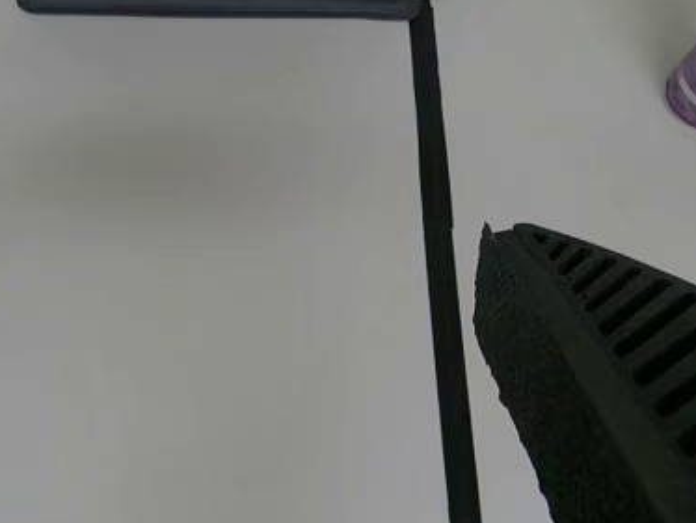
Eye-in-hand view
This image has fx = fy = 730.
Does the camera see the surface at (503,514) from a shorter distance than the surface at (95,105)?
yep

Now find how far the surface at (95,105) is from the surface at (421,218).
23.4 centimeters

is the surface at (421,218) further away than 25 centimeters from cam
yep

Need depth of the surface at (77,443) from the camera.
40.6 centimeters

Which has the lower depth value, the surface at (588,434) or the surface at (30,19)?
the surface at (588,434)

